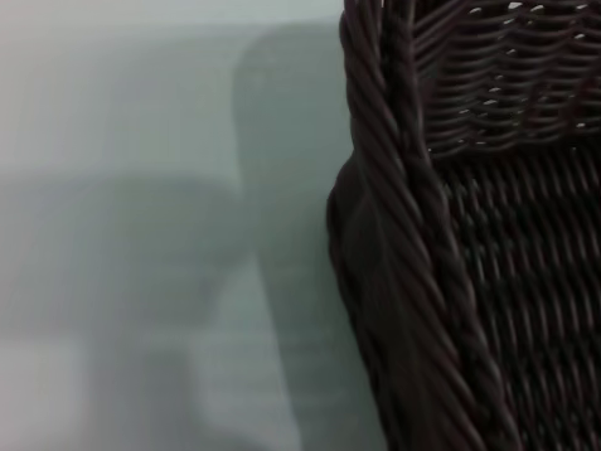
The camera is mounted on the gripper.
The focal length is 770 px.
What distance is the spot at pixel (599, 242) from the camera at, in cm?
33.4 centimetres
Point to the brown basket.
(503, 232)
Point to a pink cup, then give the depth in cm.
No pink cup visible
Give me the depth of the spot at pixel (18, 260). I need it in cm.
26.8 centimetres
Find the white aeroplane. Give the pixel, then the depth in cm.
Not in view
